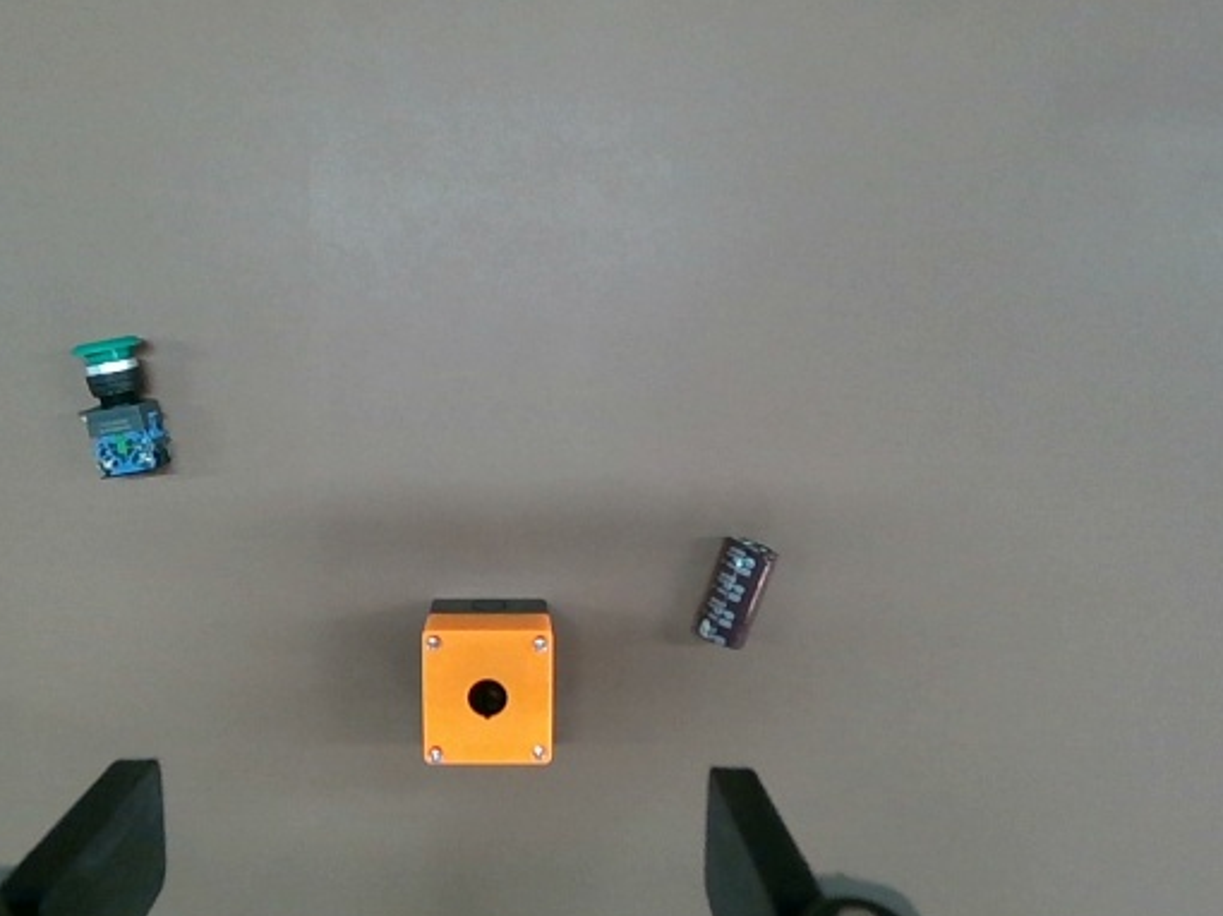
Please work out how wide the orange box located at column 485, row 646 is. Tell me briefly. 3 in, roughly.
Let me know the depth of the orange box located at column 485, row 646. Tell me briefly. 20 in.
